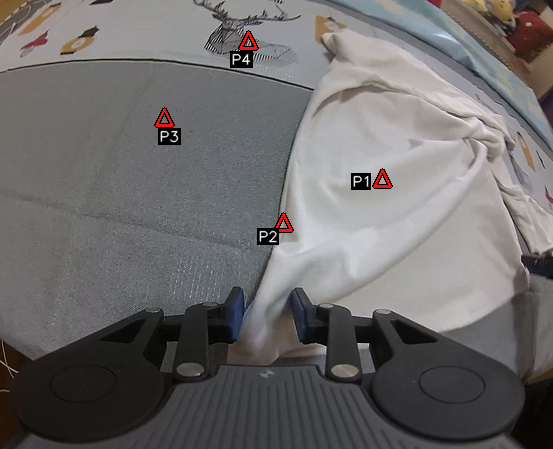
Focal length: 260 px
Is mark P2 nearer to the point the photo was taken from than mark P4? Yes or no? yes
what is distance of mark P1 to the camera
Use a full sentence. The z-distance from the camera to mark P1 is 22.9 centimetres.
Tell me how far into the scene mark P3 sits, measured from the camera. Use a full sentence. By my estimate, mark P3 is 23.3 centimetres from the camera.
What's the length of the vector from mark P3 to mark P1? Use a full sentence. The vector from mark P3 to mark P1 has a length of 21.9 centimetres.
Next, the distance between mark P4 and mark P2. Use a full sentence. The real-world distance between mark P4 and mark P2 is approximately 27.3 centimetres.
